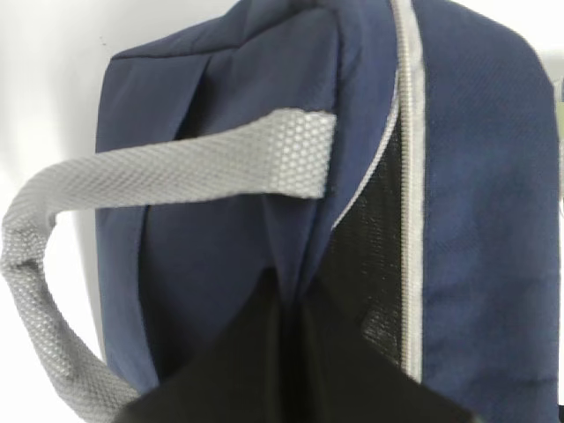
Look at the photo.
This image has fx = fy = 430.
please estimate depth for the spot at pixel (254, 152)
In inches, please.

4.0

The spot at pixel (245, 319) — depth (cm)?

8.7

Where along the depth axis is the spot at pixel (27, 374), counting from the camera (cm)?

28.4

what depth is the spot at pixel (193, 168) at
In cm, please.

11.1

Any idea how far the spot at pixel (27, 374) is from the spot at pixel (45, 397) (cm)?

2.0

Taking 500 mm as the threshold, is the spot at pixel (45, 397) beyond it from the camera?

no

